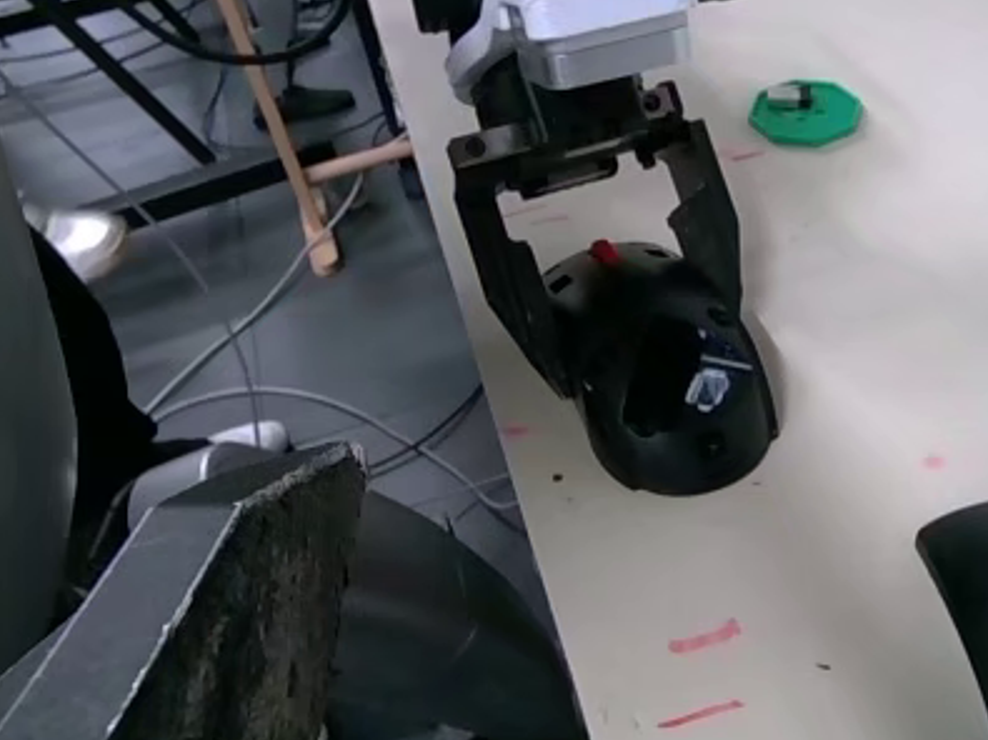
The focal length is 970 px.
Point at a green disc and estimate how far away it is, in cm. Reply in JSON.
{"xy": [799, 111], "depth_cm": 41.3}
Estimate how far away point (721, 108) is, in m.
0.43
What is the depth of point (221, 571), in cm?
6.9
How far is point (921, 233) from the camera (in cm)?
35.7
